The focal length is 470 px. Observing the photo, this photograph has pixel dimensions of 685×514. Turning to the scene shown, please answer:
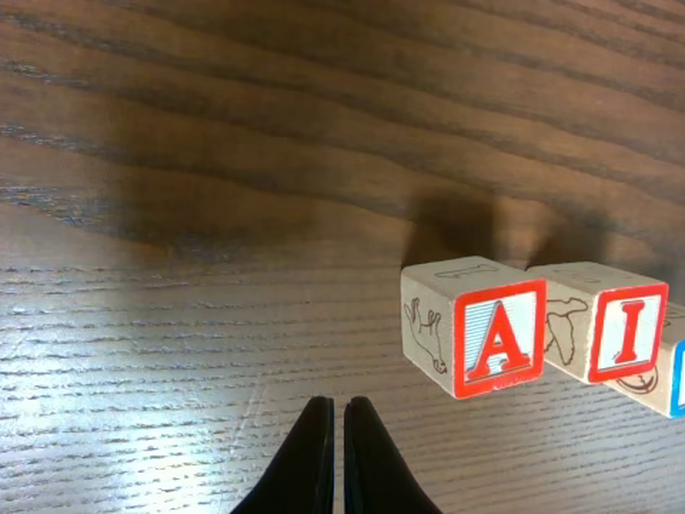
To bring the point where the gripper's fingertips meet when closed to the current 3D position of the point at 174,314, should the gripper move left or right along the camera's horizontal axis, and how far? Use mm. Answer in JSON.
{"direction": "left", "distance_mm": 42}

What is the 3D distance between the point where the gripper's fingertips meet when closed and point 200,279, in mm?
53

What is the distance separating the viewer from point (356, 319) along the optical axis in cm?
14.2

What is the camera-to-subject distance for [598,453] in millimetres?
196

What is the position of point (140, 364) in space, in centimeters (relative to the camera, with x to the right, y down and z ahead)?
(-5.4, 2.9, 12.2)

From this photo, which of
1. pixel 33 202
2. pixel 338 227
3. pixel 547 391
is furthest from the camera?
pixel 547 391

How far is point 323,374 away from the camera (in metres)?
0.14

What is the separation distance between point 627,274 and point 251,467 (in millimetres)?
134

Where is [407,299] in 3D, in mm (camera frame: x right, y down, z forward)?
(19, 13, 140)

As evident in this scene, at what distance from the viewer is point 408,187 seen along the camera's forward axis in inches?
5.45

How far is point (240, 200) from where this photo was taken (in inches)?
4.82

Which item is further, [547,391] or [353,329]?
[547,391]

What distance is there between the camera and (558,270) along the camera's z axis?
0.16 metres

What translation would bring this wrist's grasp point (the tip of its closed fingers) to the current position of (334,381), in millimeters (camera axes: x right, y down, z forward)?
(0, 5, 49)

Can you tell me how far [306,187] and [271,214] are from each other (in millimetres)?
12

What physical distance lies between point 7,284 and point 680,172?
22.3 centimetres

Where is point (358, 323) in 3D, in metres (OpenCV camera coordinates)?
(0.005, 0.020, 0.143)

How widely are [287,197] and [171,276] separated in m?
0.04

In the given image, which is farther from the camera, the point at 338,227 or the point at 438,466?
the point at 438,466

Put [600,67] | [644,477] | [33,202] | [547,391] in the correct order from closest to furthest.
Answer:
[33,202], [600,67], [547,391], [644,477]

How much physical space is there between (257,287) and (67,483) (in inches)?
2.86

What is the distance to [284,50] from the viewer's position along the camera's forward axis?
11.8cm

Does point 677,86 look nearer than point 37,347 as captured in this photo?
No

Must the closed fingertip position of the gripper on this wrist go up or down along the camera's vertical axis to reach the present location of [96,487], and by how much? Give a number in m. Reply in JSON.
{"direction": "down", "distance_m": 0.029}

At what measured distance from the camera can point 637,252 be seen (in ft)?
0.59

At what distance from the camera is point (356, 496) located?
66 mm

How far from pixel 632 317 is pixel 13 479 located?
17.8cm
